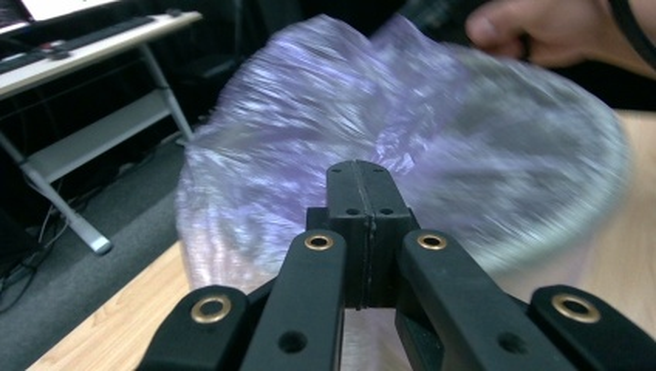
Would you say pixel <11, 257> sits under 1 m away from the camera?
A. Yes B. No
B. No
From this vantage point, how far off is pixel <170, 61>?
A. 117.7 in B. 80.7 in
B. 80.7 in
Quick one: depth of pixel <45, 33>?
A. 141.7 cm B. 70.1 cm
A. 141.7 cm
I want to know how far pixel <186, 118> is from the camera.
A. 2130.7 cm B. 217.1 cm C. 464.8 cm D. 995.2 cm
B. 217.1 cm
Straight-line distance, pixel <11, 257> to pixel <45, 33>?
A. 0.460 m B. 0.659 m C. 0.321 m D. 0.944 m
D. 0.944 m
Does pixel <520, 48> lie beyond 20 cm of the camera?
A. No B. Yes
B. Yes
